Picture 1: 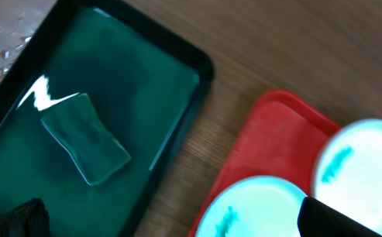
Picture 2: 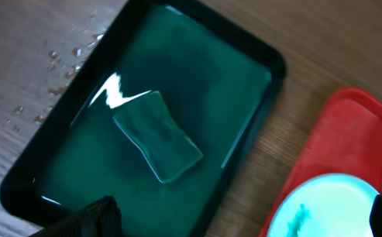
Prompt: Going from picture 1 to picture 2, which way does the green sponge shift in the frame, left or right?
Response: right

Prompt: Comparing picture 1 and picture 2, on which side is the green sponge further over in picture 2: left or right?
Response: right

